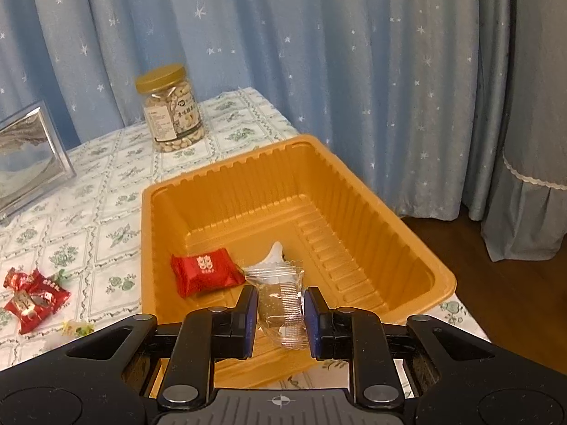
the red packet at (208,271) broader than 2 centimetres
Yes.
Which would the camera see as farther away: the orange tray or the gold lid?
The gold lid.
Can you tell how far the red packet at (208,271) is from the camera?
31.1 centimetres.
